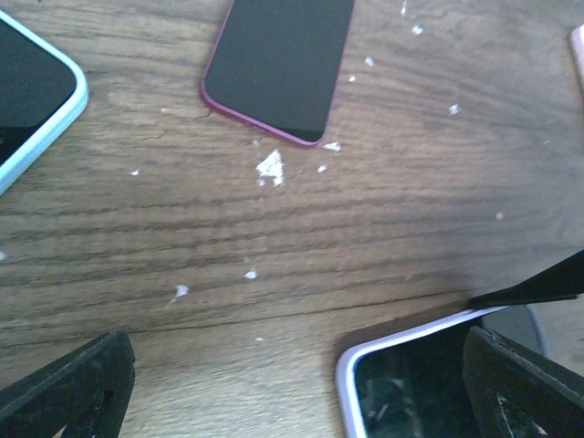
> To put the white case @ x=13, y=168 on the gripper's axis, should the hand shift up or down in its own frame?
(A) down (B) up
(B) up
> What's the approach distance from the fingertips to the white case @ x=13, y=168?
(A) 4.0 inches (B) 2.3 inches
(B) 2.3 inches
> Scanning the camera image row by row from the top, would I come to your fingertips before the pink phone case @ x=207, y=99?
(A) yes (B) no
(B) no
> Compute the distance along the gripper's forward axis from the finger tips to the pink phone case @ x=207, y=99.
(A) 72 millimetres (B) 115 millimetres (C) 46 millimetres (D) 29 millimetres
(B) 115 millimetres
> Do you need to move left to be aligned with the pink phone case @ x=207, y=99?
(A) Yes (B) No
(A) Yes
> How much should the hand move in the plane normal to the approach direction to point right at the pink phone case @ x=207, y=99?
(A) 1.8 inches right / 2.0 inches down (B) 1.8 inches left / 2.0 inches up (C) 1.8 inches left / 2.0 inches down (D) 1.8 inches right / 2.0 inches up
(B) 1.8 inches left / 2.0 inches up
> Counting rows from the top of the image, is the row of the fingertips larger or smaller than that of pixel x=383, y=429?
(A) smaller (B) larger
(A) smaller
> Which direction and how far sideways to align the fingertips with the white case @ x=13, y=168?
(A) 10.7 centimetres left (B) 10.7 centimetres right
(A) 10.7 centimetres left
